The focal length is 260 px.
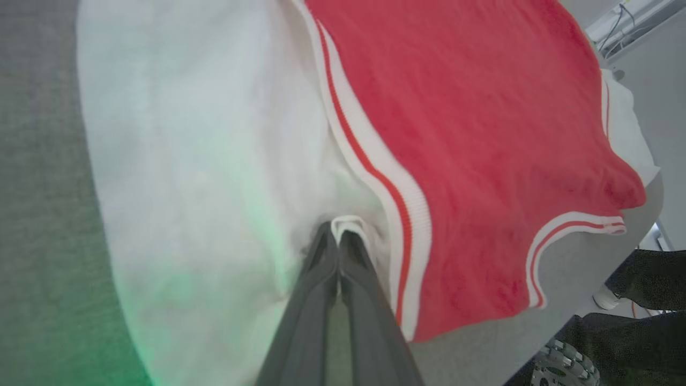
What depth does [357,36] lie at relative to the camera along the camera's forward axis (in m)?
0.13

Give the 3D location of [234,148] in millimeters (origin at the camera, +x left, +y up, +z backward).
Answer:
(39, 20, -93)

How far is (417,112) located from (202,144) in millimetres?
106

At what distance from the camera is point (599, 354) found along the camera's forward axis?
1.253ft

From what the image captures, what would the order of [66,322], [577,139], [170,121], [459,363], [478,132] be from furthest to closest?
[577,139] > [478,132] > [459,363] > [170,121] > [66,322]

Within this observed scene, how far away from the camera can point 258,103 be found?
0.10 meters

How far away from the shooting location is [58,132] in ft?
0.23

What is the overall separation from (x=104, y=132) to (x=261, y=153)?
4.7cm

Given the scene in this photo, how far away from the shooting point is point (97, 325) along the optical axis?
0.219 feet

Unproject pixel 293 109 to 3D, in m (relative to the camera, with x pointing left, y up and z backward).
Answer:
(0.021, 0.040, -0.111)

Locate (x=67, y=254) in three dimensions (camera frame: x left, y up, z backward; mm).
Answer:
(73, -13, -66)

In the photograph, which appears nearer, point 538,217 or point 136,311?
point 136,311

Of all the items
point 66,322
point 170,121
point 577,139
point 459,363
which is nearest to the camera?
point 66,322

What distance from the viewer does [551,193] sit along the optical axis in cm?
18.6

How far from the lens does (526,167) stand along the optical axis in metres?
0.17

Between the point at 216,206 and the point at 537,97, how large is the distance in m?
0.25

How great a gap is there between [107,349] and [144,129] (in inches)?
2.53

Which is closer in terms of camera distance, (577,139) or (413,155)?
(413,155)

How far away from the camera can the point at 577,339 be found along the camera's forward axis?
409 millimetres

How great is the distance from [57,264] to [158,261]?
0.02 m

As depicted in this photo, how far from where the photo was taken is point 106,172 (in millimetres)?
74

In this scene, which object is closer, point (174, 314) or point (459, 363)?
point (174, 314)
